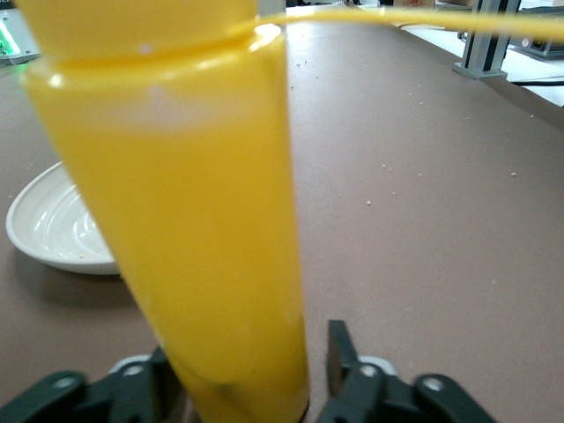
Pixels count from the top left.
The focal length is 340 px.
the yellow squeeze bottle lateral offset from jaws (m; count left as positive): 0.009
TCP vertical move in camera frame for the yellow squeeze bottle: up
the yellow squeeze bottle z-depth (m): 0.053
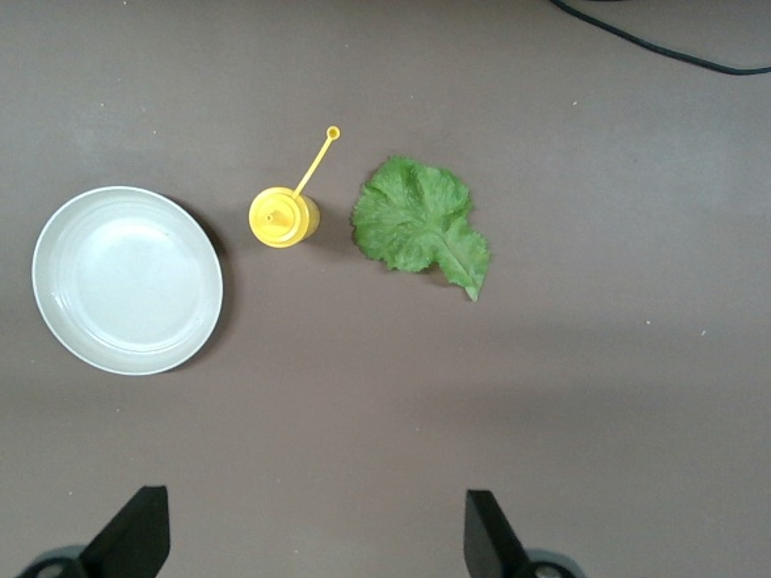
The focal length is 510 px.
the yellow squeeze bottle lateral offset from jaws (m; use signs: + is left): 0.042
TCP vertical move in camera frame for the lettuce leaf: up
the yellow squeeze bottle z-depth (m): 0.388
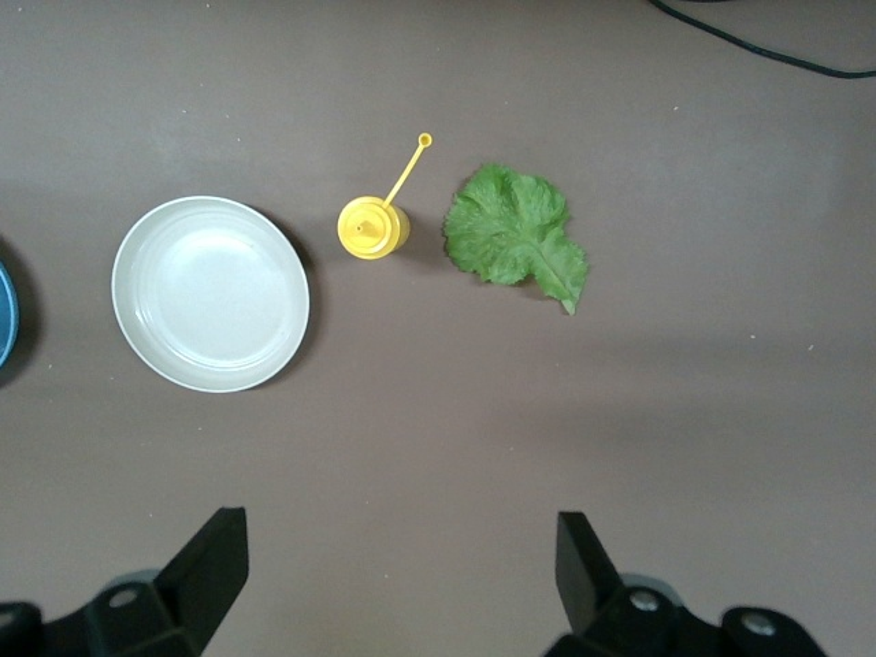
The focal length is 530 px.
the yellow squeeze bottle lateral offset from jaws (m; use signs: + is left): 0.037
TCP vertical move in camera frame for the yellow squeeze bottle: up
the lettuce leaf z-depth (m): 0.525
